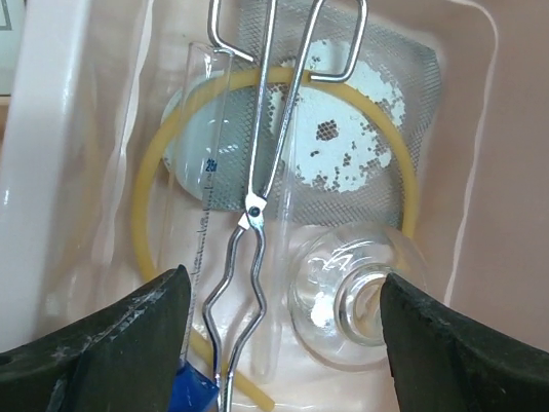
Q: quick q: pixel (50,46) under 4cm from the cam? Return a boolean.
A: false
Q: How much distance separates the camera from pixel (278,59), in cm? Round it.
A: 23cm
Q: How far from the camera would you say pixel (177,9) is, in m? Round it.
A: 0.20m
